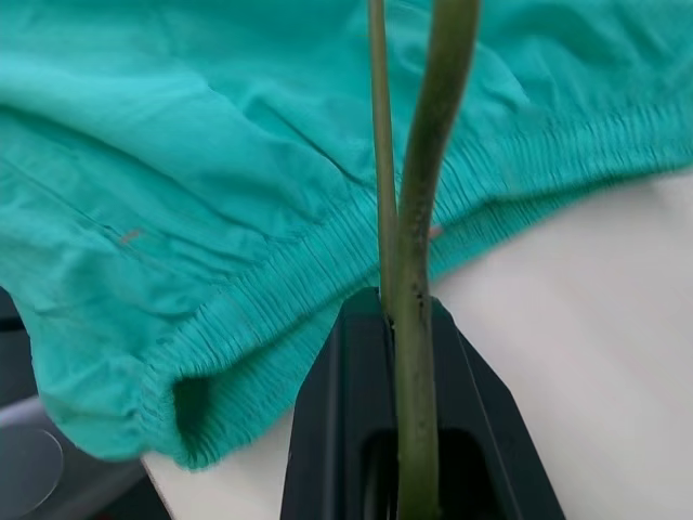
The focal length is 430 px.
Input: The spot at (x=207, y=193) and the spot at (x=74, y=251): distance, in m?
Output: 0.04
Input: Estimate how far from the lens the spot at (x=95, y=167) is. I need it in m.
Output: 0.14
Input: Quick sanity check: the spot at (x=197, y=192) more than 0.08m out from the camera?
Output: Yes
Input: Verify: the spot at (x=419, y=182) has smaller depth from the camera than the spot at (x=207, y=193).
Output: Yes
